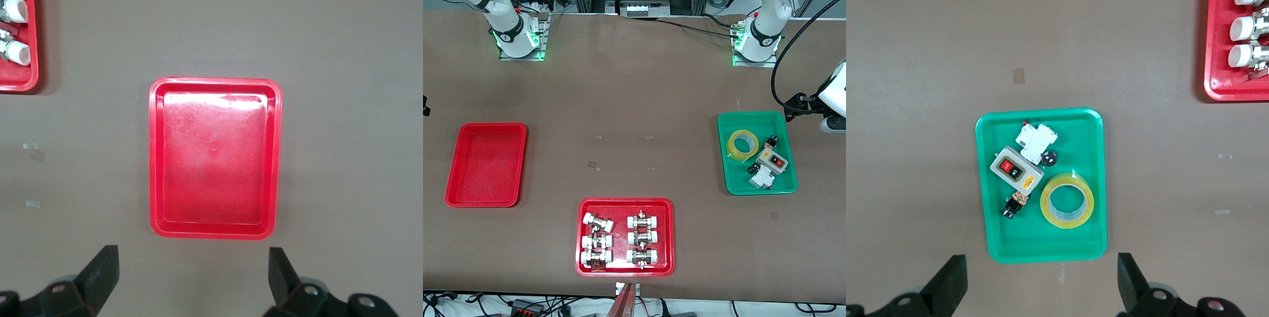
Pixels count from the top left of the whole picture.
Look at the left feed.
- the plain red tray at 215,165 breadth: 26.3 cm
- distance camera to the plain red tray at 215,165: 54.9 cm
